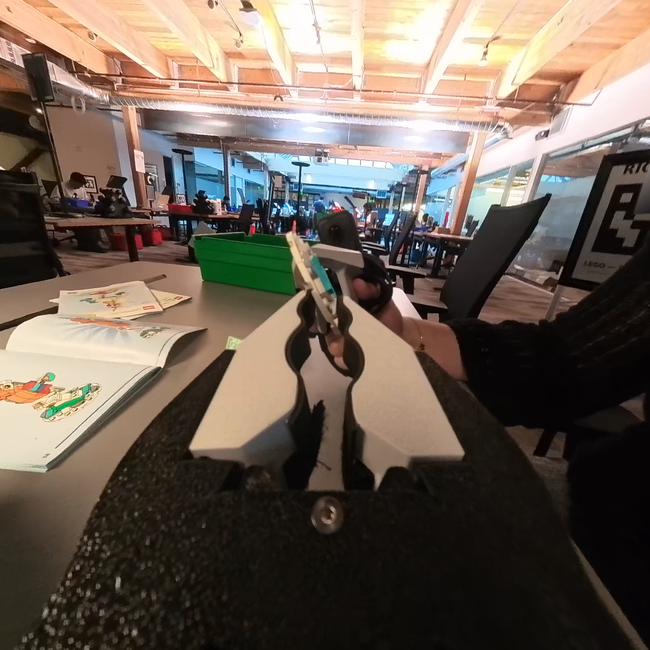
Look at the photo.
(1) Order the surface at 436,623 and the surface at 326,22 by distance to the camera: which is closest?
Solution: the surface at 436,623
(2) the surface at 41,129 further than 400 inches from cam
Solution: no
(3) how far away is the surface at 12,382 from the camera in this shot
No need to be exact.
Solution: 10 inches
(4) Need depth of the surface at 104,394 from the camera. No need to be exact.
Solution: 9 inches
